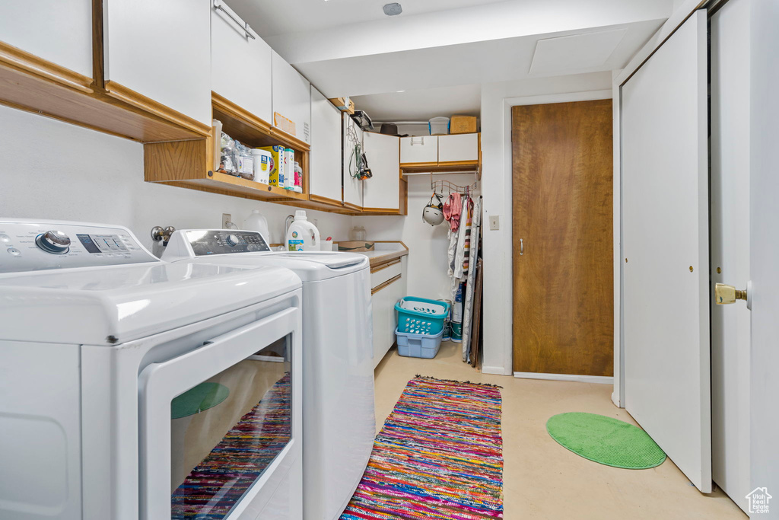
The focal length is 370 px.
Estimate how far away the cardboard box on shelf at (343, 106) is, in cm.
271.2
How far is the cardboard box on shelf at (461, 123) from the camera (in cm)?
352.7
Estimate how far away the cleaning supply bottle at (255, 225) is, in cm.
195.4
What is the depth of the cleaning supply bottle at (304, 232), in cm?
207.5
